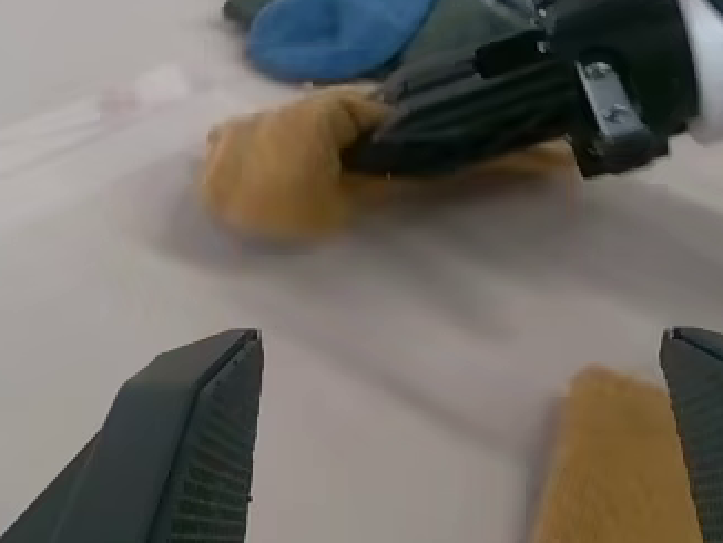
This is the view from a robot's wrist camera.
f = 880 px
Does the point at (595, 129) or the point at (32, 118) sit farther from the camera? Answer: The point at (32, 118)
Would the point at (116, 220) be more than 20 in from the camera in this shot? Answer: No
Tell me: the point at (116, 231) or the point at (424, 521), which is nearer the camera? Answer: The point at (424, 521)
